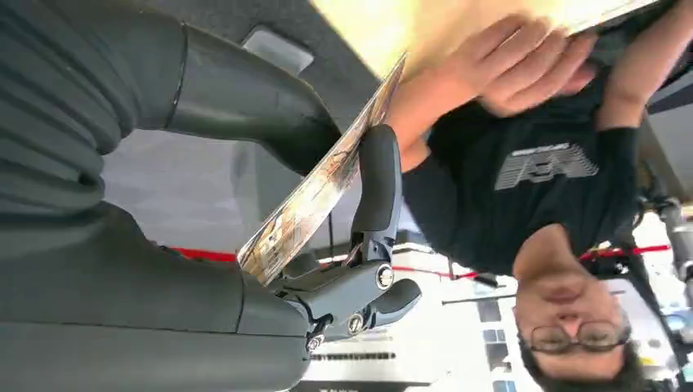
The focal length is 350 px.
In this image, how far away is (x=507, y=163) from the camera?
29.85 inches

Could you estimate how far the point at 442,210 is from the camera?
2.389ft

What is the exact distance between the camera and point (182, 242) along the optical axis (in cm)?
492.1

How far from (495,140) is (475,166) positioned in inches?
2.73

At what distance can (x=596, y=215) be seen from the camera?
2.505ft

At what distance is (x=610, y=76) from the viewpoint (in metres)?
0.732

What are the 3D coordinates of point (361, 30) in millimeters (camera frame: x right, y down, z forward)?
(19, -216, 453)

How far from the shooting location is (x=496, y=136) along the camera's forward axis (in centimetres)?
75.2

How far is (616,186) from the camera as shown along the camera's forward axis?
756mm

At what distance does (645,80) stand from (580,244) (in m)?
0.352

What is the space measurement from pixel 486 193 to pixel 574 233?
0.210 metres

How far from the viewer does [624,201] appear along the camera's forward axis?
29.53 inches

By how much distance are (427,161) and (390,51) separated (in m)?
0.242

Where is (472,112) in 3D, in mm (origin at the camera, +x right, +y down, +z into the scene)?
(284, -195, 796)

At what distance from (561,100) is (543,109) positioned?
1.45 inches

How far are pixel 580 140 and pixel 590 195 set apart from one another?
4.83 inches

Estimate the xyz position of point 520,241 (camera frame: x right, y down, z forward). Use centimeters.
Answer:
(37.4, 9.2, 75.6)

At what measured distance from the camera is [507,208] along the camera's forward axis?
0.759 m
